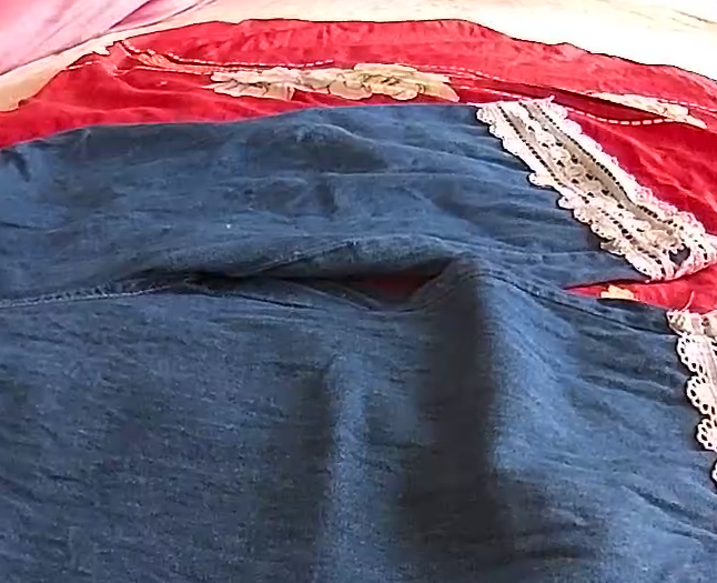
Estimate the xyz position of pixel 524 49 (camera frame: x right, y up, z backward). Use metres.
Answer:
(0.176, 0.257, -0.674)

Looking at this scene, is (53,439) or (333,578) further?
(53,439)

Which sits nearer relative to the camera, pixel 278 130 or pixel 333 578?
pixel 333 578

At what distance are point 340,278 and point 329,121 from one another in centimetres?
17.9

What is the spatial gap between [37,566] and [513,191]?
0.30 meters

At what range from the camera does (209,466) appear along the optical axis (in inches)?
7.95

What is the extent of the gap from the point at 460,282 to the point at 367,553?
120mm

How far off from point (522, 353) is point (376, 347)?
0.05m

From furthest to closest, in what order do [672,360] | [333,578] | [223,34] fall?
[223,34] > [672,360] > [333,578]

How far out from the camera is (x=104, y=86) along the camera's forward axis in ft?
1.75

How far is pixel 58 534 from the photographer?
185 mm

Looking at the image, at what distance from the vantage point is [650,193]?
0.40m

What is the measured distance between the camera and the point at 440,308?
0.26 meters

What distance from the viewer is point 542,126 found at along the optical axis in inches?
17.82

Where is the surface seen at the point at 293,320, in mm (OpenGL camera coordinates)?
(-24, -11, -254)

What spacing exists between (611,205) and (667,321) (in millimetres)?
142

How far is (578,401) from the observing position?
0.23 meters

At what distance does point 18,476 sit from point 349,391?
0.12m

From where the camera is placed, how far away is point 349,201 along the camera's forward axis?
0.35 meters

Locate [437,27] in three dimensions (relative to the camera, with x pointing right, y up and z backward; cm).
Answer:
(9.0, 28.9, -70.4)

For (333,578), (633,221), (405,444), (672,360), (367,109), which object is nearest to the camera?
(333,578)

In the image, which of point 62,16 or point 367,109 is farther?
point 62,16

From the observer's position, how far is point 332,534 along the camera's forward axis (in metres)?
0.18
